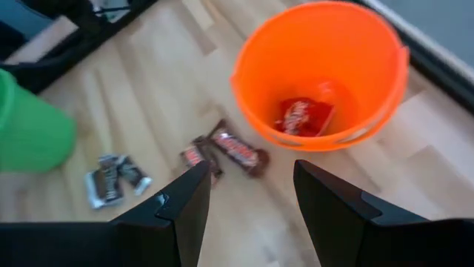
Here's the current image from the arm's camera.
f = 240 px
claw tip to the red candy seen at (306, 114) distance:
215 mm
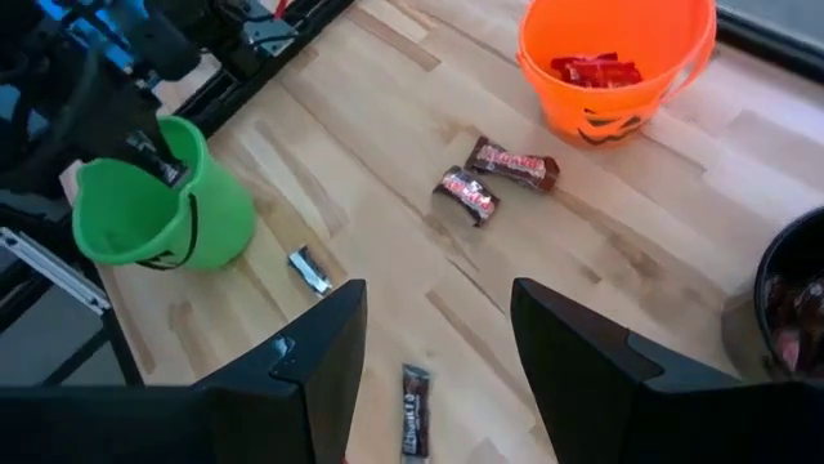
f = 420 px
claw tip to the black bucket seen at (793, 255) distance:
309 mm
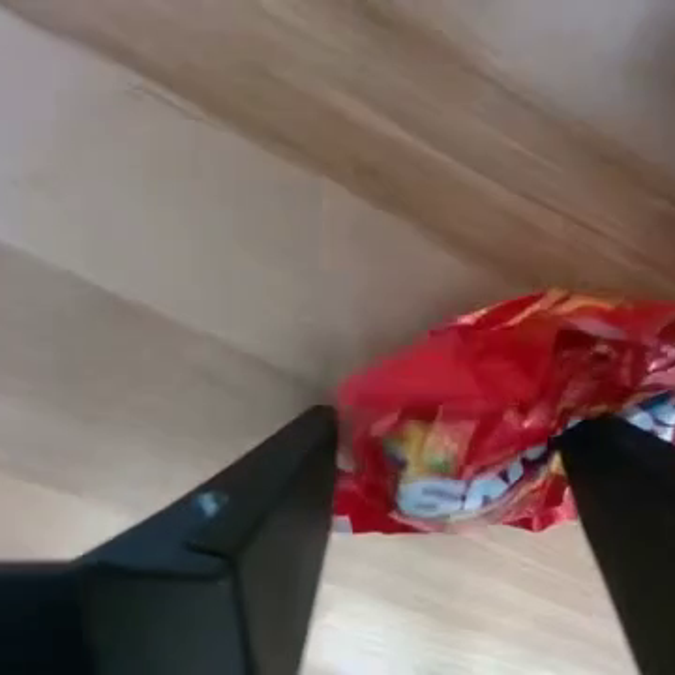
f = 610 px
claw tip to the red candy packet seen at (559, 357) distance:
27 mm
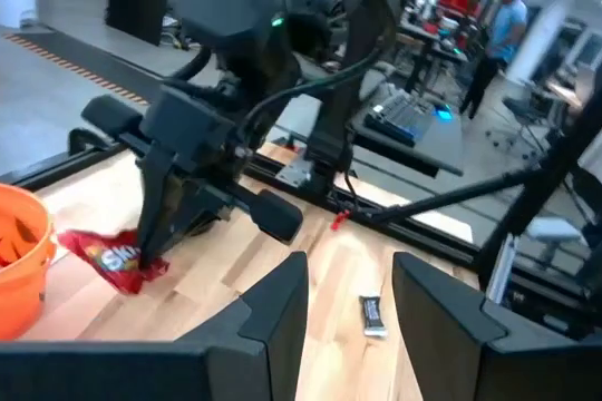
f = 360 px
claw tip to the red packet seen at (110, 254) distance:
225 mm
